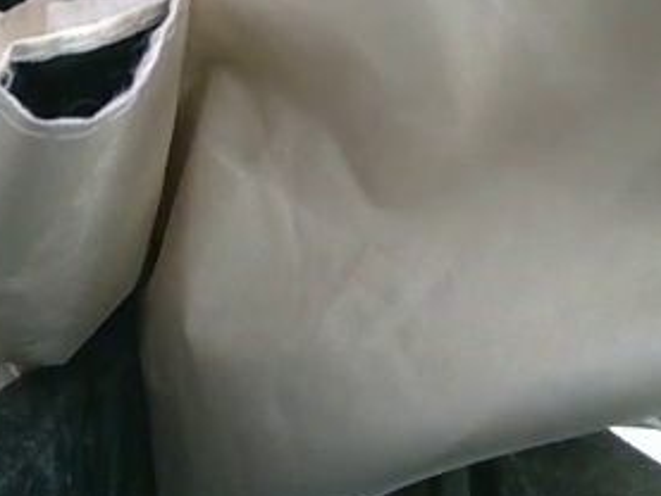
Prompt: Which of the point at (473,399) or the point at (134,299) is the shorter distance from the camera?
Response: the point at (473,399)

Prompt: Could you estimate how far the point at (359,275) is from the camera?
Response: 0.095 m

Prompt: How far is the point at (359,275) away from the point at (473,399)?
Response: 0.016 m

